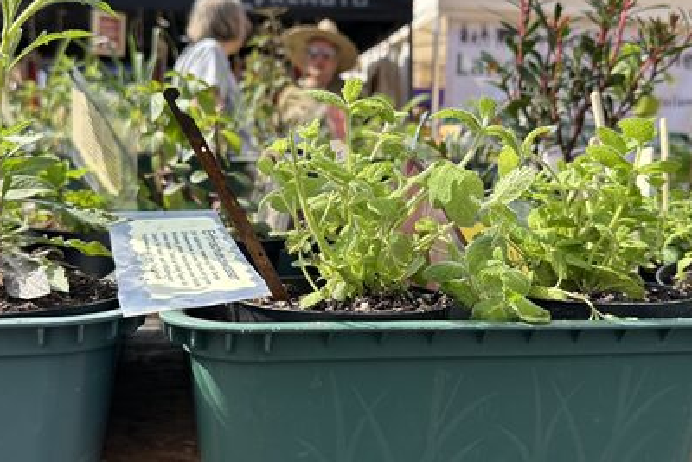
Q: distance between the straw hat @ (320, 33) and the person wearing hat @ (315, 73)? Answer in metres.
Taking depth into account, the straw hat @ (320, 33) and the person wearing hat @ (315, 73) are 0.25 meters apart.
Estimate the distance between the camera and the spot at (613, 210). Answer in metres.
The spot at (613, 210) sits 1.44 meters from the camera.
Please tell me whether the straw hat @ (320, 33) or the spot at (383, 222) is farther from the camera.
In terms of distance to the camera, between the straw hat @ (320, 33) and the spot at (383, 222) the larger belongs to the straw hat @ (320, 33).
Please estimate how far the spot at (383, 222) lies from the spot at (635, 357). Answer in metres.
The Euclidean distance from the spot at (383, 222) to the spot at (635, 357) measures 0.37 meters.
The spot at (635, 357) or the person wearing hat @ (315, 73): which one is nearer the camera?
The nearer to the camera, of the spot at (635, 357) and the person wearing hat @ (315, 73), is the spot at (635, 357).
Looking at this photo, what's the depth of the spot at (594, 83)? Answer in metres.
The camera depth at the spot at (594, 83) is 2.11 meters.
